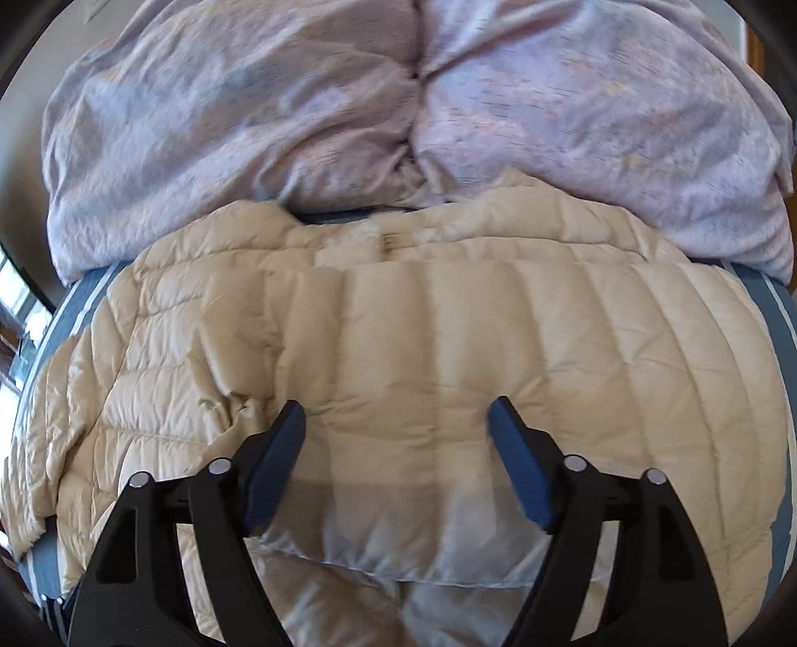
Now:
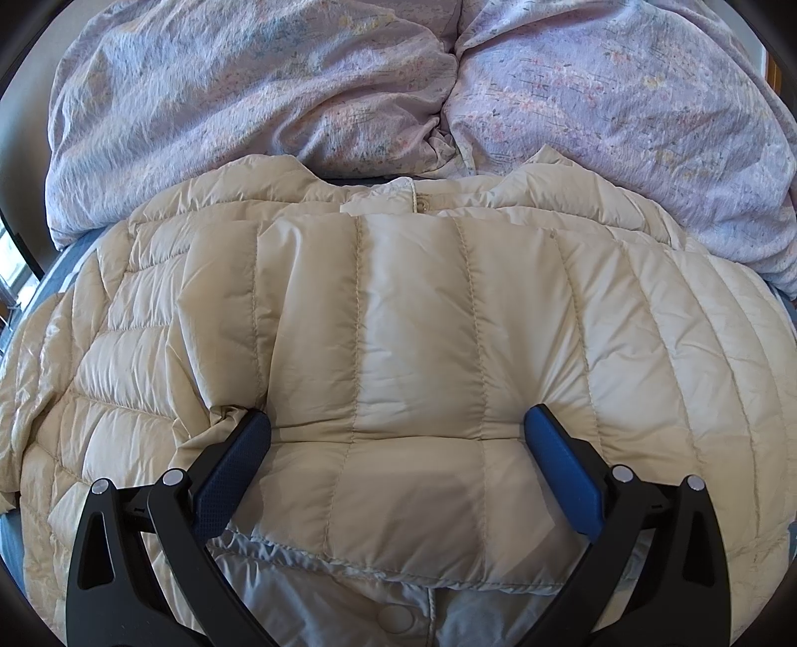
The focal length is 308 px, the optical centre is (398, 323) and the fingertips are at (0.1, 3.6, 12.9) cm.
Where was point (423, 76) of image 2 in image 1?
[387, 107]
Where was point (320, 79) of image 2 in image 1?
[290, 124]
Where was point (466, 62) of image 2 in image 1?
[429, 87]
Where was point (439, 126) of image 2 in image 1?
[408, 153]
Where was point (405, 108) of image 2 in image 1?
[373, 142]
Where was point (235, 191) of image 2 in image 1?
[224, 242]
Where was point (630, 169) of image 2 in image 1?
[596, 180]
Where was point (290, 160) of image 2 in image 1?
[270, 207]
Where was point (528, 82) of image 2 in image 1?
[487, 103]
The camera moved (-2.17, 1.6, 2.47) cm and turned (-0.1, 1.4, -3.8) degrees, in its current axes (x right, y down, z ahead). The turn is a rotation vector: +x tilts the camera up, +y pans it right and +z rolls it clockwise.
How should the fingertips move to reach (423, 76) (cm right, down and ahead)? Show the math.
In image 1: (387, 107)
Lens distortion: too large to triangulate
Depth ≈ 18.4 cm
Right of the camera ≈ 2.0 cm
Down from the camera ≈ -19.4 cm
From the fingertips = (right, down, depth) - fingertips = (2.0, -19.4, 18.4) - (0.1, 3.6, 12.9) = (1.9, -23.0, 5.5) cm
Between the fingers? no
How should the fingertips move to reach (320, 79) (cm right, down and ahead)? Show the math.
In image 1: (290, 124)
Lens distortion: too large to triangulate
Depth ≈ 17.2 cm
Right of the camera ≈ -5.9 cm
Down from the camera ≈ -18.3 cm
From the fingertips = (right, down, depth) - fingertips = (-5.9, -18.3, 17.2) - (0.1, 3.6, 12.9) = (-6.0, -21.9, 4.3) cm
Between the fingers? no
